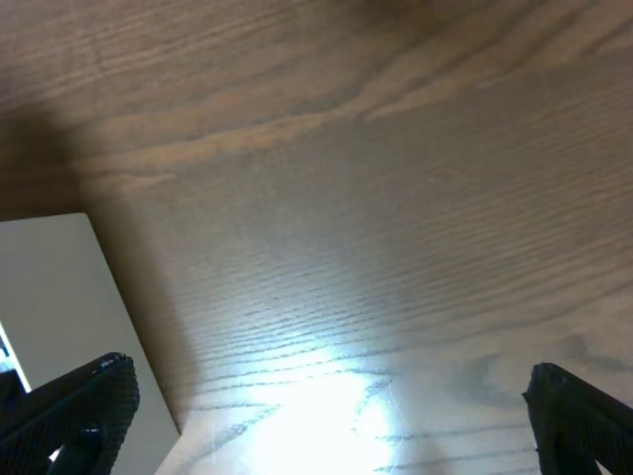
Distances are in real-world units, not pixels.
- point [87, 329] to point [373, 128] straight line: 221 mm
- range point [46, 454] to point [426, 189]: 259 mm
- point [11, 157] camera range: 317 mm
- point [426, 189] camera depth: 290 mm
